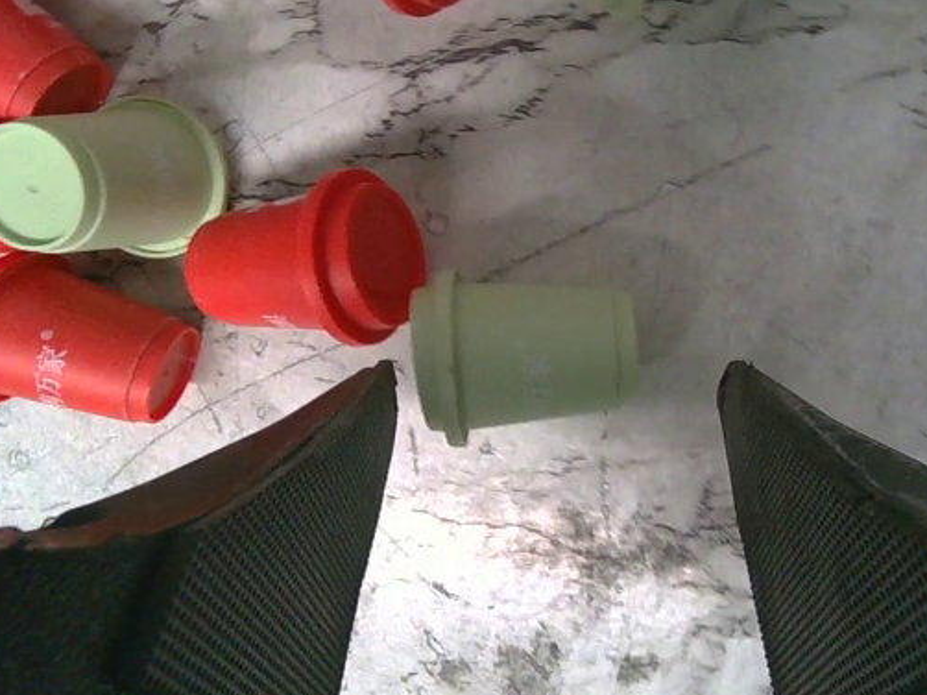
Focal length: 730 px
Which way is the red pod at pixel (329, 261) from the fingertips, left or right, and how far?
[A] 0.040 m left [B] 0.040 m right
[A] 0.040 m left
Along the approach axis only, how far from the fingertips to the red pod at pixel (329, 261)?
0.012 m
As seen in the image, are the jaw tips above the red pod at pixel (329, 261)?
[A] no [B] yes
[A] no
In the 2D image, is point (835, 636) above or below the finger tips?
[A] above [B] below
[B] below
